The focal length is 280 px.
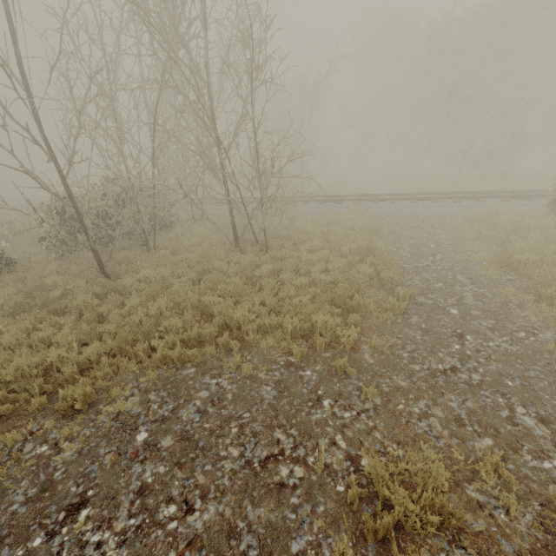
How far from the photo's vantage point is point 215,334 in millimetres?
6238

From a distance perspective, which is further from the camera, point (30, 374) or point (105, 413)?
point (30, 374)

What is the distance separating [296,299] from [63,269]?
9.21m

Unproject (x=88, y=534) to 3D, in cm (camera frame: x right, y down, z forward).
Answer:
(-223, 301, 326)

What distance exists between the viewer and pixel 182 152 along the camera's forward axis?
1345 cm

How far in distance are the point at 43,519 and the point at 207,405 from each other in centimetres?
231

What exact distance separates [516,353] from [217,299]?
21.5ft

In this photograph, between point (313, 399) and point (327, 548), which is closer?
point (327, 548)

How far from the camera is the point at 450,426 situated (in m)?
4.11

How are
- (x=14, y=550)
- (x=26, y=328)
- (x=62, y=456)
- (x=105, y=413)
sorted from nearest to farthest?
1. (x=14, y=550)
2. (x=62, y=456)
3. (x=105, y=413)
4. (x=26, y=328)

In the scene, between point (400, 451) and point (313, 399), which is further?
point (313, 399)

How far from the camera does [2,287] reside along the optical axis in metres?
9.94

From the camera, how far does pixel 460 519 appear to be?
9.70 ft

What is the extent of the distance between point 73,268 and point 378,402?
36.1ft

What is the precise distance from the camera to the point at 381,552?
2.91 metres

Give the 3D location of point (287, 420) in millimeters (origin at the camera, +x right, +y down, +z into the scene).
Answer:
(159, 2271, 4418)

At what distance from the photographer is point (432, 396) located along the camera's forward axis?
461 cm

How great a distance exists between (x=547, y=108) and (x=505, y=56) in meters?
5.65

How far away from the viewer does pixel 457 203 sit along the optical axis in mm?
14359

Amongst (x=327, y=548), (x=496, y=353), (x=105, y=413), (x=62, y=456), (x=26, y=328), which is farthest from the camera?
(x=26, y=328)

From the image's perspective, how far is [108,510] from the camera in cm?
348

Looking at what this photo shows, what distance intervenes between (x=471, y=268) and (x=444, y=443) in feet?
22.3
